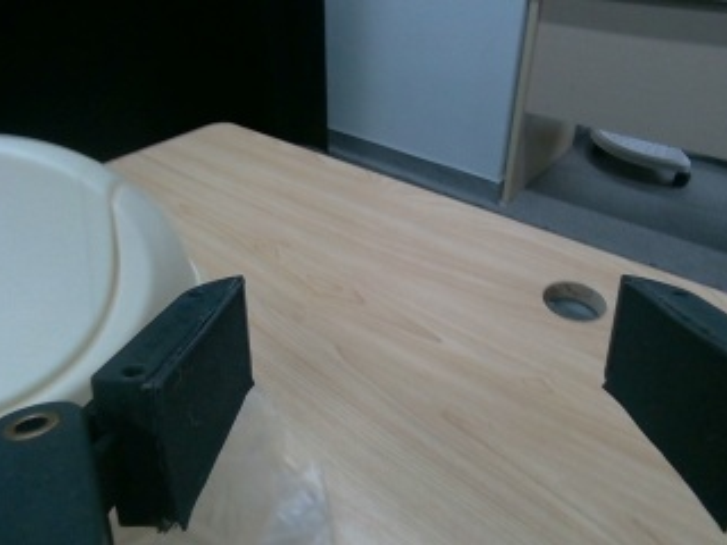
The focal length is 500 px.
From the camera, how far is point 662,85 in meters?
1.216

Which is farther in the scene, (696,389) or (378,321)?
(378,321)

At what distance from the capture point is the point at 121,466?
0.065m

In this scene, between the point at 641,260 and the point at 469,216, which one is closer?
the point at 469,216

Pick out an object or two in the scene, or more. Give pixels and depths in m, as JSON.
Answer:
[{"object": "lid", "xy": [10, 282], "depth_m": 0.158}]

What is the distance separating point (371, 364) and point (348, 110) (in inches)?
66.23

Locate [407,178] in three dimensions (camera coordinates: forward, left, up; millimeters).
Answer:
(1795, -163, 343)

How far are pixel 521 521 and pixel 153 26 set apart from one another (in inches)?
51.23

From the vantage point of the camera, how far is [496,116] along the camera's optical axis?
1.540 m

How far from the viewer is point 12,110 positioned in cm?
101.1

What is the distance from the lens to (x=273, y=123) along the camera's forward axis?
1.604 m

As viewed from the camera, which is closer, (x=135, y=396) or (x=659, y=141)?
(x=135, y=396)

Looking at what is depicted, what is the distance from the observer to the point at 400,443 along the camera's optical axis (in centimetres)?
29.4

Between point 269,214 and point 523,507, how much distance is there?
14.18 inches

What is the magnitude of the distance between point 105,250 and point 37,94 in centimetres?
110.5

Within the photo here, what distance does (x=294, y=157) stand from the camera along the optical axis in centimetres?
61.6

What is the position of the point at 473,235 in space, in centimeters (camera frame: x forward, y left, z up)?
(46.9, -10.6, 3.6)

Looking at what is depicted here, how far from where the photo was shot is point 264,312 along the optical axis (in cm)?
39.1
